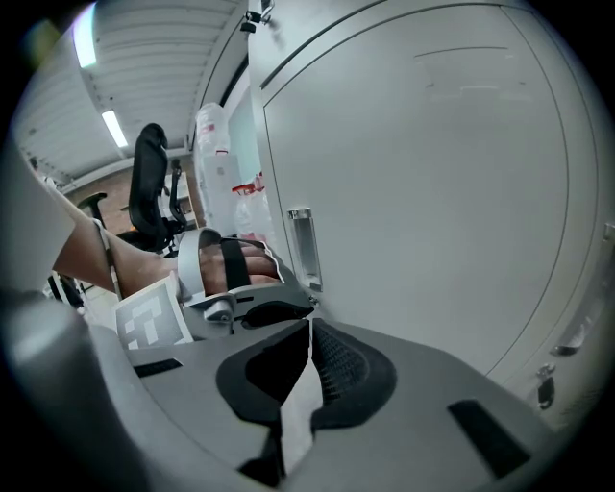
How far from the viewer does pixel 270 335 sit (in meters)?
0.076

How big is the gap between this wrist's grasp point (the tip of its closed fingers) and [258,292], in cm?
4.7

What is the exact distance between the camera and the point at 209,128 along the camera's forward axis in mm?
838

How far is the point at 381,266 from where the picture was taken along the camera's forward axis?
0.123 metres

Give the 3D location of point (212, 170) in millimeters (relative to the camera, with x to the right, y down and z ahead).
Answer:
(-742, -586, 907)

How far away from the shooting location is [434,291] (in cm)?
9.4

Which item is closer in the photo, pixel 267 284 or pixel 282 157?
pixel 267 284

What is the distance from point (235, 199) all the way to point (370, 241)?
3.975 feet

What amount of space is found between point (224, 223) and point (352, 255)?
45.57 inches

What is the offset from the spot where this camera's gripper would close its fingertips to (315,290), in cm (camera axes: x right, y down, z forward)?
(1.5, 0.9, 9.6)

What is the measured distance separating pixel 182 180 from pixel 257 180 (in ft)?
13.052

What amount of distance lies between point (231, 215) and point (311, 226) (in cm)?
111.9

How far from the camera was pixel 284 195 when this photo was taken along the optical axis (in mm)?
181

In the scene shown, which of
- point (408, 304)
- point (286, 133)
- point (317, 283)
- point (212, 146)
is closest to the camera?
point (408, 304)

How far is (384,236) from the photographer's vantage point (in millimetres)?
113

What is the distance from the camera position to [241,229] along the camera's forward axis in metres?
0.791

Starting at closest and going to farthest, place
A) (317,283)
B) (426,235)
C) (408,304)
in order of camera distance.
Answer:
(426,235) → (408,304) → (317,283)

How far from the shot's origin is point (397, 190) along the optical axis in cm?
9.3

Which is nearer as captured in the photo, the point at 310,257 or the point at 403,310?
the point at 403,310

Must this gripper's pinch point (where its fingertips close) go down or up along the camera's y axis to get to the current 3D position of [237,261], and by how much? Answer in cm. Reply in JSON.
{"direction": "up", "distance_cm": 3.8}

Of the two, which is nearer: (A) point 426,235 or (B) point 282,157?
(A) point 426,235

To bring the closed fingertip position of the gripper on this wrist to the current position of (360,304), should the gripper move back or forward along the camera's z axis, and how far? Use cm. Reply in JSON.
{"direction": "forward", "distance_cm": 4.9}

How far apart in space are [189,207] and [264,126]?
467.5 cm

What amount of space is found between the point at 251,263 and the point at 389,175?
0.493 feet

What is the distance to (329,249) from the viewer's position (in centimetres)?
16.1

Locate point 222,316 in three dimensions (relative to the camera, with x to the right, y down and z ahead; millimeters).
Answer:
(-75, 59, 106)

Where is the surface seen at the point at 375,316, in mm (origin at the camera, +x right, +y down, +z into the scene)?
(73, 78, 146)
